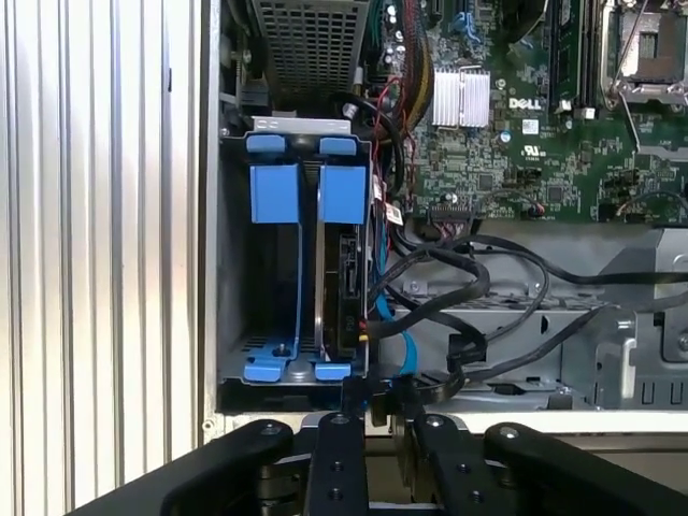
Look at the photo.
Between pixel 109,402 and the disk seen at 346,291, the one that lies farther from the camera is pixel 109,402.
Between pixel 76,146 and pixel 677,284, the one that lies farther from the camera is pixel 76,146.
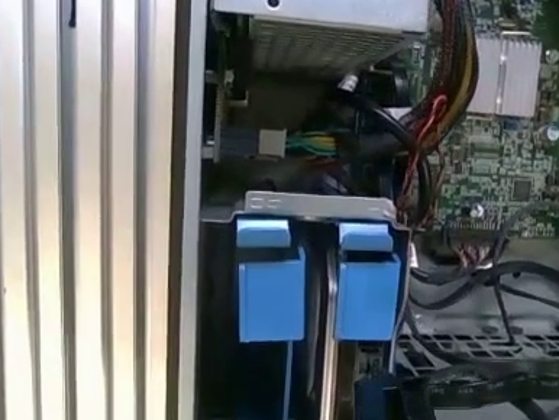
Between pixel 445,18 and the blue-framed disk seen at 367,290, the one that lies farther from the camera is pixel 445,18.
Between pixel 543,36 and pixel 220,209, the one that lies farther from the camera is pixel 543,36.
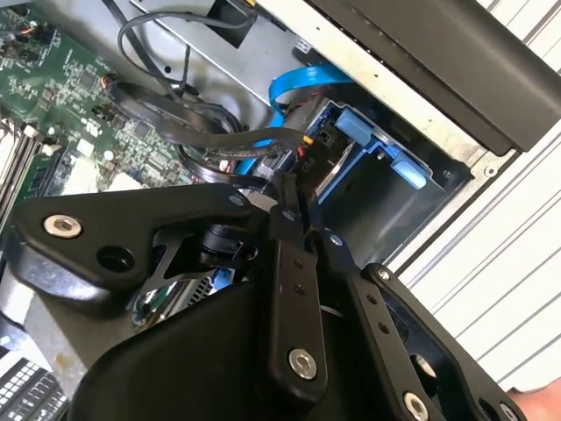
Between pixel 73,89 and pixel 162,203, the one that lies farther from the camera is pixel 73,89.
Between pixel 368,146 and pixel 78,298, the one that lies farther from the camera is pixel 368,146.
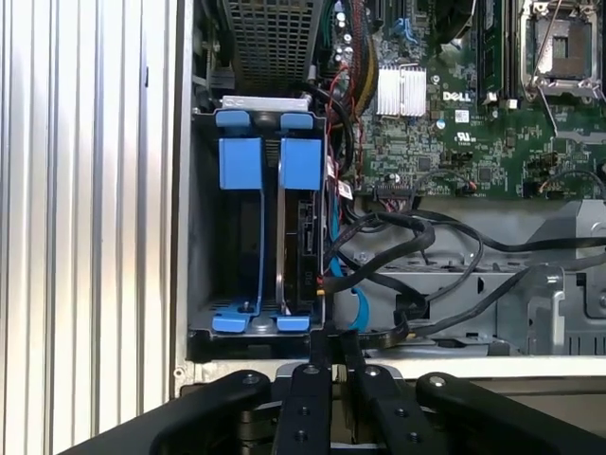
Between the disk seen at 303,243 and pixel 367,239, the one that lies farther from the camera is pixel 367,239.
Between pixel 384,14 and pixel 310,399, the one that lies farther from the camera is pixel 384,14.
